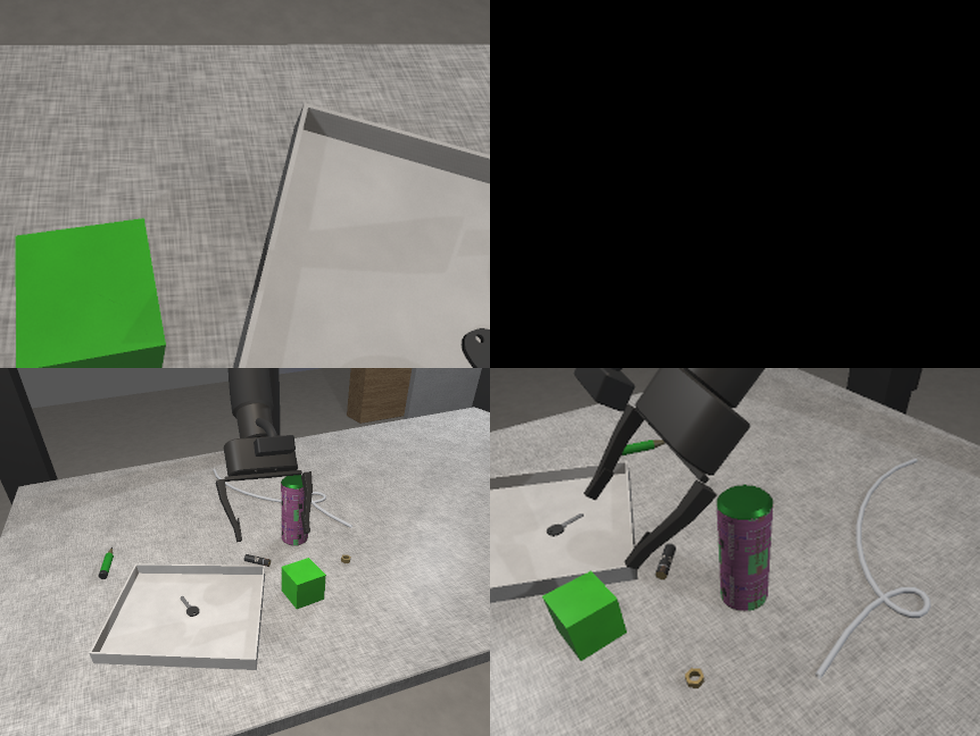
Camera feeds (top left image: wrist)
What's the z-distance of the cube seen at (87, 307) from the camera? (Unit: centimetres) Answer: approx. 17.0 centimetres
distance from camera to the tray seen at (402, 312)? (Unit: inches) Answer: approx. 9.8 inches
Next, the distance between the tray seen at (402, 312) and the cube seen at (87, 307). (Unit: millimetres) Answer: approx. 159 millimetres
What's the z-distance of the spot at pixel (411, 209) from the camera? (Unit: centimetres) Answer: approx. 28.6 centimetres
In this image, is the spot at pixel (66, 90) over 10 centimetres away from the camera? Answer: yes
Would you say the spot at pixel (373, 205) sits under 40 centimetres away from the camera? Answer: yes
